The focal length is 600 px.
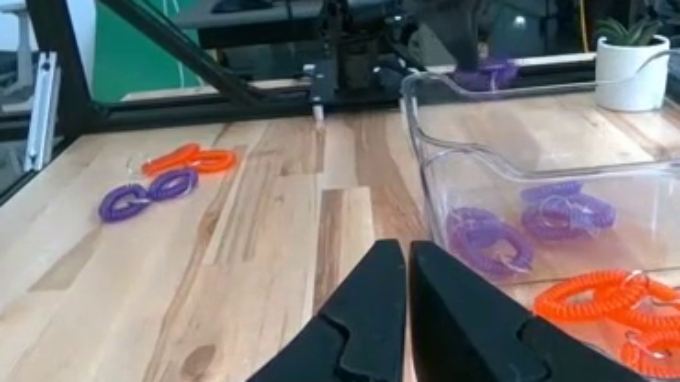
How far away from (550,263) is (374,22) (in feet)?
1.37

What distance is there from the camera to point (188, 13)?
45.13 inches

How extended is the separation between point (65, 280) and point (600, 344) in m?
0.37

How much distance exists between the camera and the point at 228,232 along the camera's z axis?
498 millimetres

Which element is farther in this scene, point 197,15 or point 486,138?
point 197,15

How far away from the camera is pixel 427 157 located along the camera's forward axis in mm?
356

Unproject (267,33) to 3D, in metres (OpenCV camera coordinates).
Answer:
(-0.130, -0.283, 1.065)

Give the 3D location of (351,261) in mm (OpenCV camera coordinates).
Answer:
(9, 51, 441)

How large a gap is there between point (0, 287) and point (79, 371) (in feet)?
0.46

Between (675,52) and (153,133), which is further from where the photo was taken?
(153,133)

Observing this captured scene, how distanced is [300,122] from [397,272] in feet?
2.13

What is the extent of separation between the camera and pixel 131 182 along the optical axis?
1.988ft

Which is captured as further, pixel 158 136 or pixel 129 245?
pixel 158 136

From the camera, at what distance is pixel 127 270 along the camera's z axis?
0.46 metres

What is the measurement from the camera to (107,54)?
2.14m

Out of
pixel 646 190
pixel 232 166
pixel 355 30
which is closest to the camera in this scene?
pixel 646 190

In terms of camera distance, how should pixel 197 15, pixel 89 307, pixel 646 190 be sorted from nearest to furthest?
pixel 646 190 → pixel 89 307 → pixel 197 15

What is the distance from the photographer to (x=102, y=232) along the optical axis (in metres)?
0.52

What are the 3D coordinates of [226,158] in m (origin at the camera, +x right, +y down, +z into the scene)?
(-0.119, -0.034, 0.633)

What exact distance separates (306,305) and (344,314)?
32.8 centimetres

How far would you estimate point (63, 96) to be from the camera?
0.73 meters

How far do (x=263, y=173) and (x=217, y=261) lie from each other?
0.529 ft

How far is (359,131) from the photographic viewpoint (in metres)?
0.68
